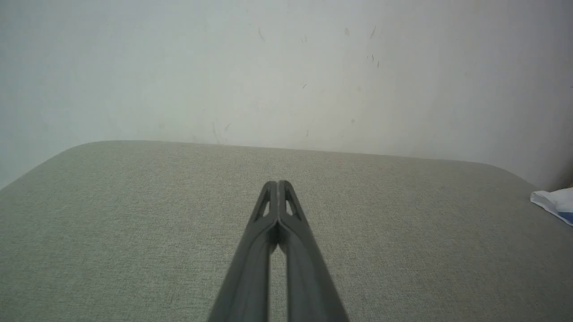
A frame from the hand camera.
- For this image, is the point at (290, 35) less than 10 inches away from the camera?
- no
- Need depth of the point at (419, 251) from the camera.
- 26.2 centimeters
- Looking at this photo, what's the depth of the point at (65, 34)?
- 47.2 centimeters
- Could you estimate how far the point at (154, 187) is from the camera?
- 32.4 centimeters
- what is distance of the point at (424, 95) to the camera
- 60.4 centimeters
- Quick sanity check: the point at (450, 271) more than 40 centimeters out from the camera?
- no
